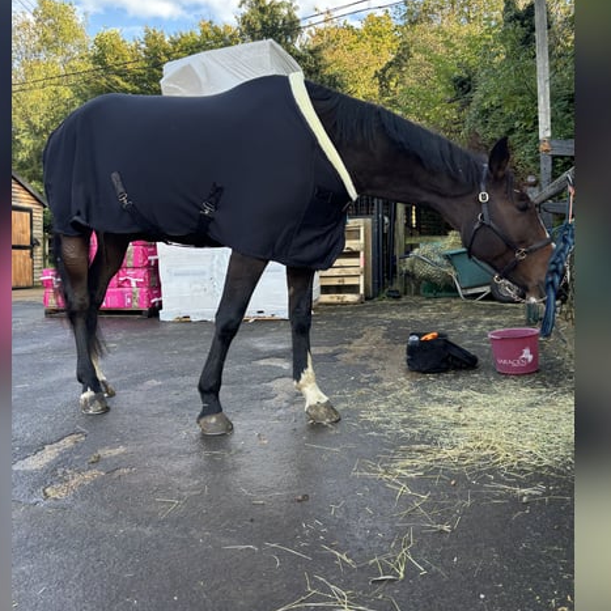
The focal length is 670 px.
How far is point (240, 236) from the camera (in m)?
2.600
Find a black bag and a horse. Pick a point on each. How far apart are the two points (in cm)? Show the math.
Black bag: at (436, 353), depth ≈ 342.1 cm
Horse: at (259, 206), depth ≈ 257.2 cm
Difference across the image ≈ 108.9 cm
Depth difference = 342.1 - 257.2 = 84.9 cm
Distance = √(difference across the image² + depth difference²) = √(108.9² + 84.9²) = 138.1 cm
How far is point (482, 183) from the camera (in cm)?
273.6
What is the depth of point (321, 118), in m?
2.674
